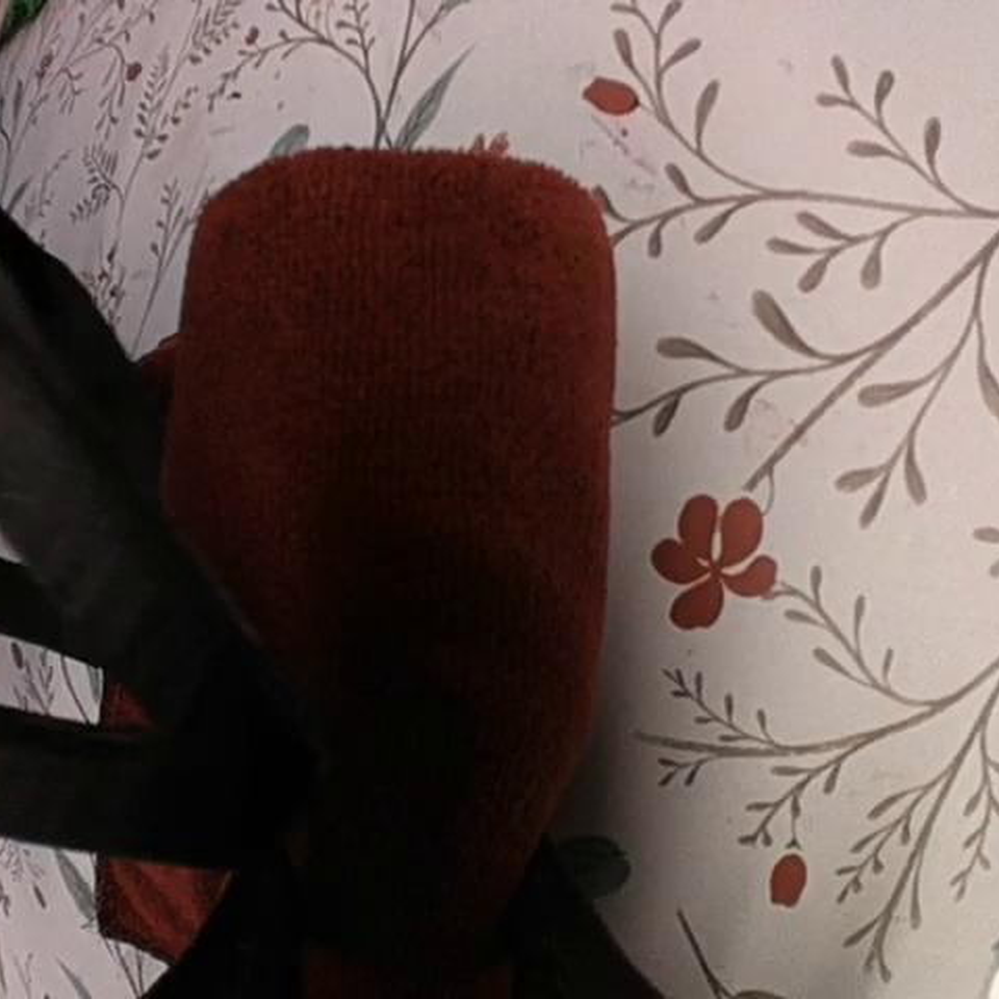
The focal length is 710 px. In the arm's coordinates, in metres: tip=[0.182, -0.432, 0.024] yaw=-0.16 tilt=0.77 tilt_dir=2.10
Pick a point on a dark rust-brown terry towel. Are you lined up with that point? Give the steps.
Dark rust-brown terry towel: at (381, 383)
Going straight down, the gripper lands at: (404, 847)
Gap right in the image ~ 0.018 m (as if seen from straight overhead; perspective puts the point's pixel left of the landing spot)
Gap up in the image ~ 0.058 m
Image right, in the arm's axes = (cos(yaw), sin(yaw)) = (cos(-0.16), sin(-0.16)) = (0.987, -0.159)
Image up, in the arm's axes = (-sin(yaw), cos(yaw)) = (0.159, 0.987)
Move = gap right * image right + gap up * image up = 0.018 * (0.987, -0.159) + 0.058 * (0.159, 0.987) = (0.027, 0.054) m
New position = tip + move = (0.182, -0.432) + (0.027, 0.054) = (0.209, -0.378) m
Distance to move = sqrt(0.027**2 + 0.054**2) = 0.060 m
Lined up (within 0.02 m)? 0.060 >= 0.02, so no
